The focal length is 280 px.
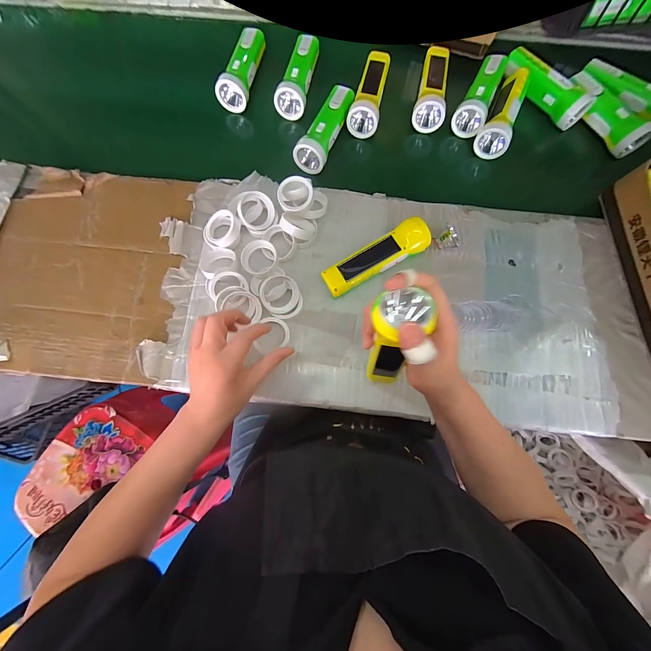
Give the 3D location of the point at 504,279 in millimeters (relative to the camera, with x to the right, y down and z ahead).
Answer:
(265, -68, 415)

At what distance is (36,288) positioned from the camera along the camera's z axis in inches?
16.28

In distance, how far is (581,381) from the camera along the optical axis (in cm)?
38.0

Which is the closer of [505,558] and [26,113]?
[505,558]

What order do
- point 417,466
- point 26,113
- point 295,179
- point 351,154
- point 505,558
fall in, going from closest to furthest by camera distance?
point 505,558 < point 417,466 < point 295,179 < point 351,154 < point 26,113

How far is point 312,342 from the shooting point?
401mm

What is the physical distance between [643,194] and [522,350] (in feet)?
0.79

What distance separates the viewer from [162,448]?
0.30 metres

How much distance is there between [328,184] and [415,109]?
0.18 m

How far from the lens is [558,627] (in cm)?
16.5

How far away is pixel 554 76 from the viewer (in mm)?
420

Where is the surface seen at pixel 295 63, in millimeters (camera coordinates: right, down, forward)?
(-49, -427, 456)

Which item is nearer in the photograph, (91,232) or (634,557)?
(91,232)

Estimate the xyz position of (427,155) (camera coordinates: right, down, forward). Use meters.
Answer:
(0.182, -0.303, 0.499)

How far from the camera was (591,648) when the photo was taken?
157mm

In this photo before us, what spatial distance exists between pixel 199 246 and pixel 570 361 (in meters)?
0.56

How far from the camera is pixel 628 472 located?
0.48m

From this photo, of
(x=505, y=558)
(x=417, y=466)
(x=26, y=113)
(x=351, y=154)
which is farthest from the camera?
(x=26, y=113)

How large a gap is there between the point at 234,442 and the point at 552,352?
21.96 inches

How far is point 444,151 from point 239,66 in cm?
36.5

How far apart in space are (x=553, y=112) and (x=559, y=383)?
41.5 cm

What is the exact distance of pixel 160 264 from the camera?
425 millimetres

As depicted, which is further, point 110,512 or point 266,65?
point 266,65
